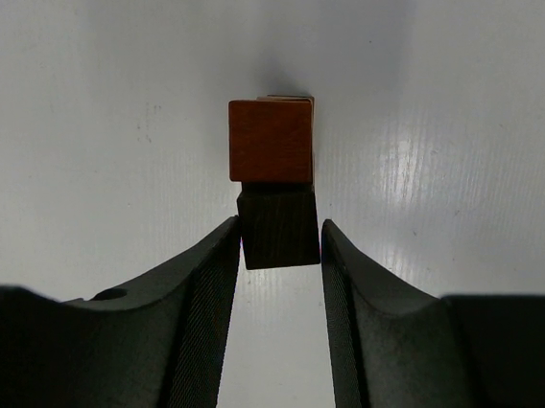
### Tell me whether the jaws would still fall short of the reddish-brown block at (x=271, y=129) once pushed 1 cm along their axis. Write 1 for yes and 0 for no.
1

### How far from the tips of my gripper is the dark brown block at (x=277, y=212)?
1.0 cm in a straight line.

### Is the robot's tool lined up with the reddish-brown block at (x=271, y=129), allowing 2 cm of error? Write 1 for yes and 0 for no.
0

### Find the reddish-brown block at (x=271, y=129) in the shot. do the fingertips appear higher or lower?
The fingertips are lower in the shot.

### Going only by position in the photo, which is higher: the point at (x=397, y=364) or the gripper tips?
The gripper tips are higher in the photo.

